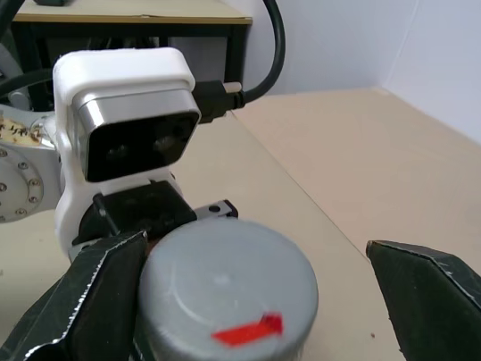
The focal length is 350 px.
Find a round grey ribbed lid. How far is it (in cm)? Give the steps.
Pixel: (218, 274)
Edge pixels: (139, 303), (317, 303)
Size in pixels = 317 - 139 = 178 px
Actual size ≈ 4.4 cm
Distance = focal length × actual size / size in pixels = 350 × 4.4 / 178 = 8.7 cm
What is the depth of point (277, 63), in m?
0.16
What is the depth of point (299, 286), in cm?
9.0
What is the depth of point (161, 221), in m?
0.15
